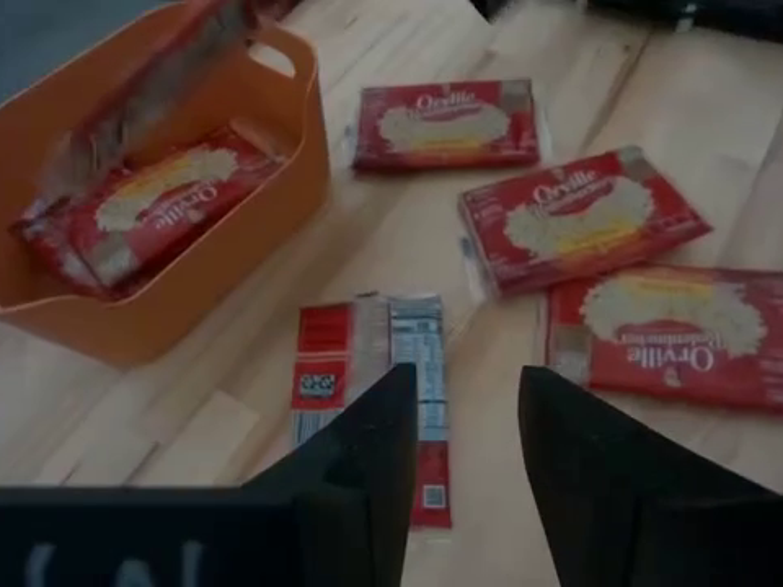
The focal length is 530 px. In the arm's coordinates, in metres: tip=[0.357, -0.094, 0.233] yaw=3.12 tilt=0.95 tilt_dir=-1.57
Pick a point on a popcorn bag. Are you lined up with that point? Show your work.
Popcorn bag: pixel (674, 333)
Where the gripper would land, going straight down: (459, 561)
Error right in the image ~ 0.149 m
Error up in the image ~ 0.134 m
Image right, in the arm's axes = (cos(yaw), sin(yaw)) = (cos(3.12), sin(3.12)) = (-1.000, 0.022)
Image up, in the arm's axes = (-sin(yaw), cos(yaw)) = (-0.022, -1.000)
Move = error right * image right + error up * image up = 0.149 * (-1.000, 0.022) + 0.134 * (-0.022, -1.000) = (-0.152, -0.131) m
Target = tip + move = (0.357, -0.094) + (-0.152, -0.131) = (0.205, -0.225) m
Distance to move = sqrt((-0.152)**2 + (-0.131)**2) = 0.201 m
Lined up (within 0.02 m)? 0.201 >= 0.02, so no
